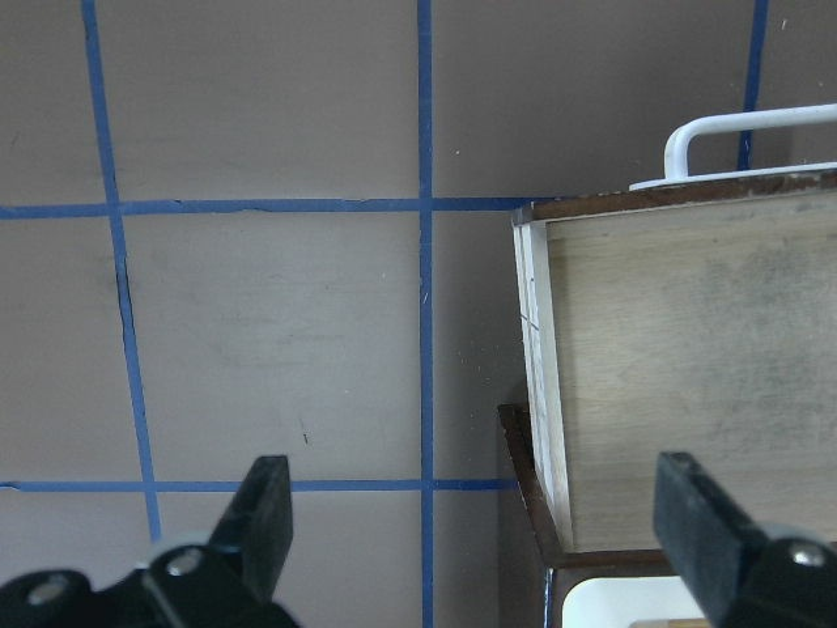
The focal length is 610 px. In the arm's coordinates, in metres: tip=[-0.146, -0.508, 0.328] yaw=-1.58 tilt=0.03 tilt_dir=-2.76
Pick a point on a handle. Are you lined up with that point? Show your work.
Handle: pixel (818, 114)
Spot straight below the gripper: (447, 263)
Offset right in the image ≈ 0.192 m
Offset up in the image ≈ 0.097 m
Image right, in the arm's axes = (cos(yaw), sin(yaw)) = (cos(-1.58), sin(-1.58)) = (-0.009, -1.000)
Image up, in the arm's axes = (-sin(yaw), cos(yaw)) = (1.000, -0.009)
Move = offset right × image right + offset up × image up = 0.192 × (-0.009, -1.000) + 0.097 × (1.000, -0.009) = (0.095, -0.193) m
New position = tip + move = (-0.146, -0.508) + (0.095, -0.193) = (-0.051, -0.701) m
Distance to move = √(0.095² + (-0.193)²) = 0.215 m
Lined up (within 0.02 m)? 0.215 ≥ 0.02, so no
